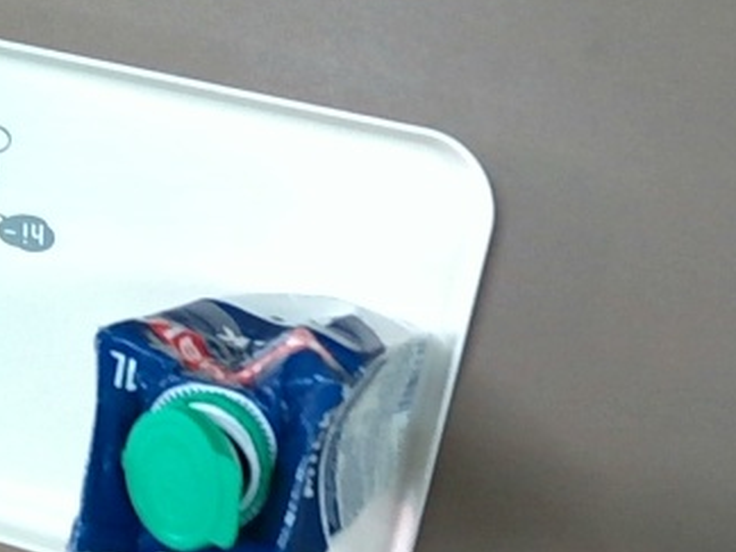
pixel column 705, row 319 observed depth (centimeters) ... 35.7
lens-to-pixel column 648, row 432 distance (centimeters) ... 36.1
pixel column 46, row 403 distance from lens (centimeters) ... 39.0
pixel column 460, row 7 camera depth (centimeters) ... 36.7
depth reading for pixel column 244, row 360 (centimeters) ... 20.1
